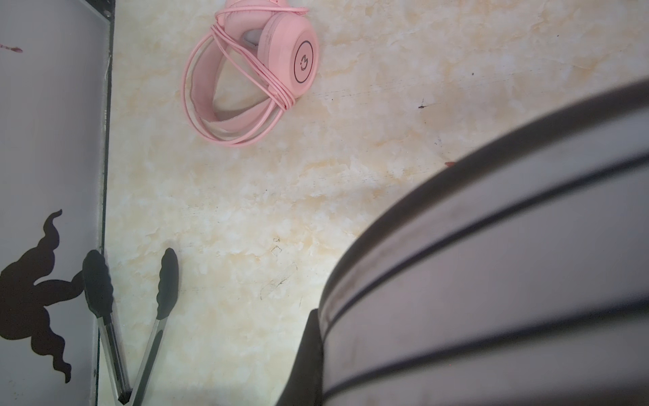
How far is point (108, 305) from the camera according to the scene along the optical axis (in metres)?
0.344

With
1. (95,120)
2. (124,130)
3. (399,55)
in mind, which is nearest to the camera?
(399,55)

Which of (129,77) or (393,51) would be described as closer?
(393,51)

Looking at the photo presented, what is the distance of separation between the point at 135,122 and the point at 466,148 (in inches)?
21.65

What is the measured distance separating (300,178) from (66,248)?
408 millimetres

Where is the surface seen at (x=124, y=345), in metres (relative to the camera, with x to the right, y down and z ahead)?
(-0.309, 0.217, 0.345)

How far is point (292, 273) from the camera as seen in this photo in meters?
0.339

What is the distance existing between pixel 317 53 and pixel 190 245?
34.3 centimetres

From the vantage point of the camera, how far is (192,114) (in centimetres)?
38.9

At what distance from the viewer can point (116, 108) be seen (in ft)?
1.324

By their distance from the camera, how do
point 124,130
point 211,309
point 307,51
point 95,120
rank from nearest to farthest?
point 307,51 → point 211,309 → point 124,130 → point 95,120

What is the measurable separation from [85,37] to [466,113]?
0.703m

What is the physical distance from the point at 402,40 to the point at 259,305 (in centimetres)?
45.3

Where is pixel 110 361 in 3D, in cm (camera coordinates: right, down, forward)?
(-31.6, 22.9, 33.0)

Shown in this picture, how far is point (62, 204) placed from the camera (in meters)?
0.380

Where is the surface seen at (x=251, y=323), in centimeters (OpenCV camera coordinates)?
(-11.2, 18.0, 33.5)

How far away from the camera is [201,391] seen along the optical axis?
329mm

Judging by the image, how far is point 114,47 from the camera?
0.422 metres

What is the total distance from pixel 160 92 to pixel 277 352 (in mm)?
446

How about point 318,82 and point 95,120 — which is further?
point 95,120

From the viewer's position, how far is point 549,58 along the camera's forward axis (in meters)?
0.349

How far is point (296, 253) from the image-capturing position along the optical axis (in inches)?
13.50

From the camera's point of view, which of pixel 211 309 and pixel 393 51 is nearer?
pixel 211 309
